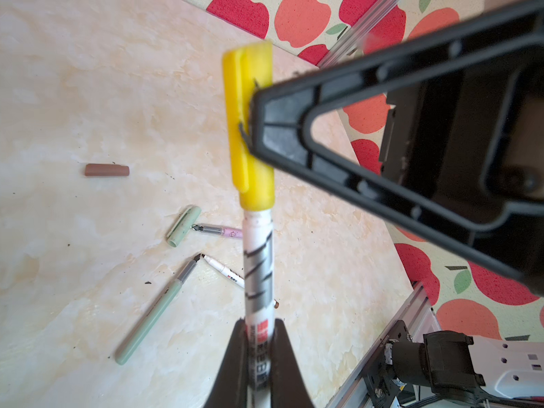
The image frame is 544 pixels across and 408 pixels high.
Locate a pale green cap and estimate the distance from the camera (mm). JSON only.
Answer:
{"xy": [183, 226], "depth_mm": 274}

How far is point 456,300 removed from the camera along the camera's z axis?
2.149ft

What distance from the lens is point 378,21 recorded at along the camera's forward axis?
701 millimetres

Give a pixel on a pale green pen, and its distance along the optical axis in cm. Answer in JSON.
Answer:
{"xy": [151, 315], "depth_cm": 22.7}

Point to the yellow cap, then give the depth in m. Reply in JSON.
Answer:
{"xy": [258, 180], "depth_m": 0.063}

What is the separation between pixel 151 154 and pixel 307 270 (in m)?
0.302

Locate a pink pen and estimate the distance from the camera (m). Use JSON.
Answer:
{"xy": [219, 231], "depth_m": 0.308}

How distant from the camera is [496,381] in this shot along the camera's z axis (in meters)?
0.339

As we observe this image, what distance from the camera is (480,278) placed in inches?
24.20

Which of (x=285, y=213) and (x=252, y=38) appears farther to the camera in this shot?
(x=252, y=38)

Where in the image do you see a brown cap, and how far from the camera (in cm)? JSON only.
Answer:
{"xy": [106, 170], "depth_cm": 24.1}

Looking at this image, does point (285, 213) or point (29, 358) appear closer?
point (29, 358)

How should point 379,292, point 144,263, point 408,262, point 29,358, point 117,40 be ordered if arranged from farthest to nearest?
point 408,262 > point 379,292 > point 117,40 > point 144,263 > point 29,358

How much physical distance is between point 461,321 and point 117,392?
0.798m

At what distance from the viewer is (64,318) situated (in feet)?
0.618

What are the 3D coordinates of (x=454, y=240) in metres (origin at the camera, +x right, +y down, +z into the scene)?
(0.048, 0.009, 0.064)

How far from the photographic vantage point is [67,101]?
244mm

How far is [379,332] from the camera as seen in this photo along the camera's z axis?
485 millimetres

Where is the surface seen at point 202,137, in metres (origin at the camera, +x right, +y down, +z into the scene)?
(-0.111, -0.099, 0.354)

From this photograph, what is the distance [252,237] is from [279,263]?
313mm

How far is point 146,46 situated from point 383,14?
0.688m

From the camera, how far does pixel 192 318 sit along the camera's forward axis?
25.8 cm
